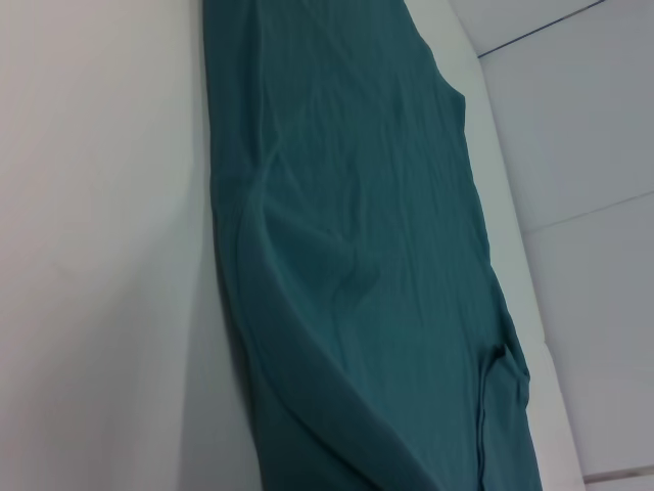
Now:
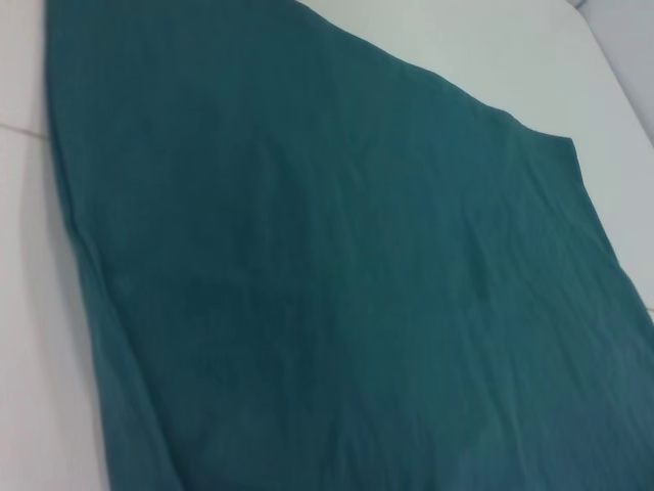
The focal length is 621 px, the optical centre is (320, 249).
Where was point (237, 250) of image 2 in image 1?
[266, 50]
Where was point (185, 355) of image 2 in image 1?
[233, 92]
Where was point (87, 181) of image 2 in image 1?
out of view
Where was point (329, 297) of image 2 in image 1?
[317, 126]
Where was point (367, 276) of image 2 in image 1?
[340, 131]
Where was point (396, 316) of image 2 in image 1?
[355, 170]
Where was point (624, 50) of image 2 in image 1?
[505, 103]
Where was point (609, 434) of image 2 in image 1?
[465, 334]
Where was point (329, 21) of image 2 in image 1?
out of view
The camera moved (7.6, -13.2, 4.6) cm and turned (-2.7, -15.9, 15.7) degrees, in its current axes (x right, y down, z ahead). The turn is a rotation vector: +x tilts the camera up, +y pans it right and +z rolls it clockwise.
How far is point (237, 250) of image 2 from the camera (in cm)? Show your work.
Same point in image 1: (266, 50)
Lens distortion: small
With the camera's turn undone = (266, 50) rotated by (2.7, 15.9, -15.7) degrees = (381, 16)
Disparity in y = 16 - 250 = -234 px
Pixels from centre = 16 - 249 = -233 px
Depth = (focal length · move down - pixels from centre · move ahead) / disparity = (621 · (-13.2) - (-233) · 4.6) / (-234) = (-8197.2 - (-1071.8)) / (-234) = -7125.4 / (-234) = 30.5 cm
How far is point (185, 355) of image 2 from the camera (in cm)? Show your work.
Same point in image 1: (233, 92)
Lens distortion: small
With the camera's turn undone = (233, 92) rotated by (2.7, 15.9, -15.7) degrees = (361, 68)
Disparity in y = 68 - 355 = -287 px
Pixels from centre = 68 - 249 = -181 px
Depth = (focal length · move down - pixels from centre · move ahead) / disparity = (621 · (-13.2) - (-181) · 4.6) / (-287) = (-8197.2 - (-832.6)) / (-287) = -7364.6 / (-287) = 25.7 cm
